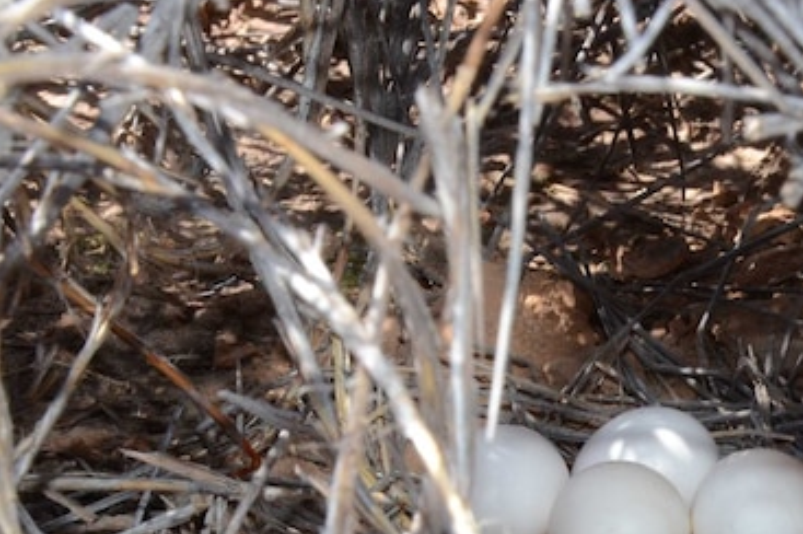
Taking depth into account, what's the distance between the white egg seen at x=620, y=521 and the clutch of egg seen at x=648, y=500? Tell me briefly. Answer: 0.9 cm
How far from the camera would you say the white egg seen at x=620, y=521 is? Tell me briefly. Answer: Around 66.9 cm.
